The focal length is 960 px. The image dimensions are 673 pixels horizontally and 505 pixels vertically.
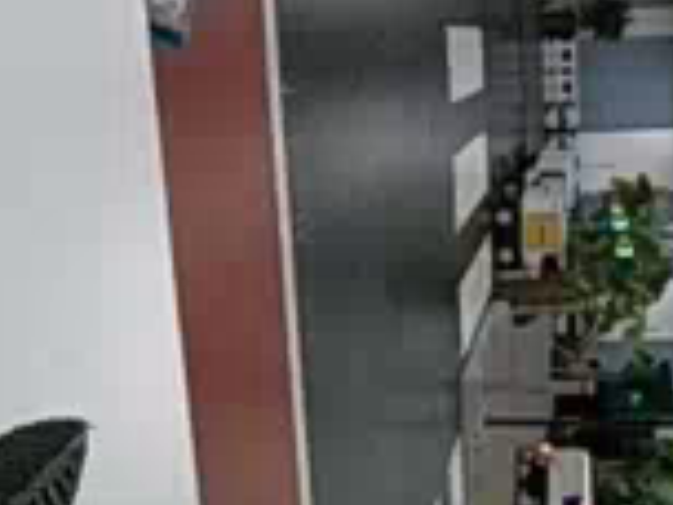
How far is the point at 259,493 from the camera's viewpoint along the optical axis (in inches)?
125.48

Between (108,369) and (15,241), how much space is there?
103mm

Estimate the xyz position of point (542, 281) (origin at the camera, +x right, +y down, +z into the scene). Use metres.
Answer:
(1.687, 0.234, 7.708)

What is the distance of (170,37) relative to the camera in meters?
2.210

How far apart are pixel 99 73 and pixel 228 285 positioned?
2.495 meters

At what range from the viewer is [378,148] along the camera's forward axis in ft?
14.632

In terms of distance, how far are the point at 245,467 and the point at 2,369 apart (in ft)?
8.992

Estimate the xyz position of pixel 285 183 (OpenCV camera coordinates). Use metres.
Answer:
(-0.162, -0.240, 3.347)

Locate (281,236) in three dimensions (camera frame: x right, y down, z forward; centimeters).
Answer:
(-17.6, -5.8, 336.4)

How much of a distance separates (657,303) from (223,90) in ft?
19.734

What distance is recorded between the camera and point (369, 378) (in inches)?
169.36

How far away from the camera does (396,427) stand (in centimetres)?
466.9

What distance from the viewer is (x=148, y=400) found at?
0.555 m

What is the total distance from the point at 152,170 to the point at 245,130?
8.363ft

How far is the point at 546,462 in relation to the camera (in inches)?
308.76

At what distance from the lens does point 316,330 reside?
11.910ft

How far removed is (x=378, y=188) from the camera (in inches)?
175.27

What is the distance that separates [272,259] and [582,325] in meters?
5.104
